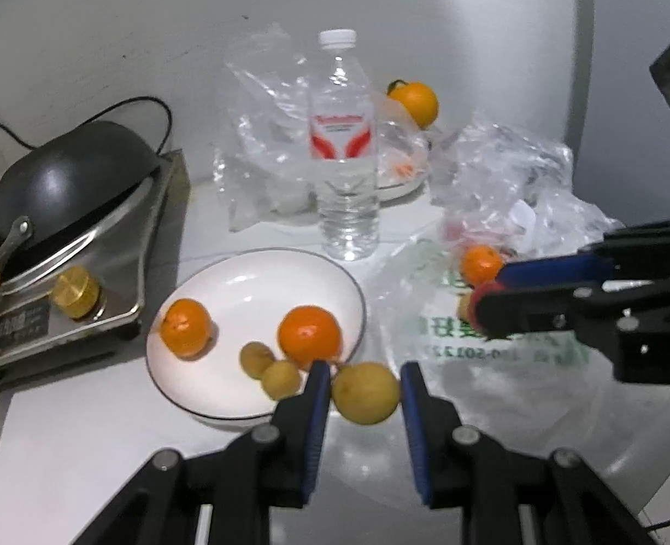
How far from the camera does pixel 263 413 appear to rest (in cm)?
18.1

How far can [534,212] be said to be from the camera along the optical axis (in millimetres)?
302

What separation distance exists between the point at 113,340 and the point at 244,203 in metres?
0.229

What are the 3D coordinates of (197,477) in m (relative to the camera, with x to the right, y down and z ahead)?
(-0.035, 0.049, 0.065)

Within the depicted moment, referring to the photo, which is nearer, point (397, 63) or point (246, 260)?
point (246, 260)

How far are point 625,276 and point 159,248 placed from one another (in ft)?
1.566

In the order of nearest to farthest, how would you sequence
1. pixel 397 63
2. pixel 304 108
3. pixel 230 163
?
pixel 304 108 → pixel 230 163 → pixel 397 63

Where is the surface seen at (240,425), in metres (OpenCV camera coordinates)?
(-0.058, 0.091, 0.181)

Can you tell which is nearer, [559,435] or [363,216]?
[559,435]

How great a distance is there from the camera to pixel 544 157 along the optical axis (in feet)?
0.908

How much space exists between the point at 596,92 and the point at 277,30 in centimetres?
59.2

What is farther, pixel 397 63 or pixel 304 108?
pixel 397 63

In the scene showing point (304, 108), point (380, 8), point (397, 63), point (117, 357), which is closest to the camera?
point (117, 357)

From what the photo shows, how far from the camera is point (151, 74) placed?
0.452m

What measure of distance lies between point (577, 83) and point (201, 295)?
105.1 centimetres

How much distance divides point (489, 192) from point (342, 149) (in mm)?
156

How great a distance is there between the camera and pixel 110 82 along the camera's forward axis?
1.409 ft

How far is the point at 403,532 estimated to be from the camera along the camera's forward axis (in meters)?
0.140

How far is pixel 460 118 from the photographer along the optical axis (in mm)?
664

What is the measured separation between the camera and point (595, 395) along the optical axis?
0.600 feet

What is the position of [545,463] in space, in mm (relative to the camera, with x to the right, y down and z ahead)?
(52, 48, 61)

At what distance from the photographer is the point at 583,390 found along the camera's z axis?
0.622 ft

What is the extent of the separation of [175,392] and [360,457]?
0.427 feet
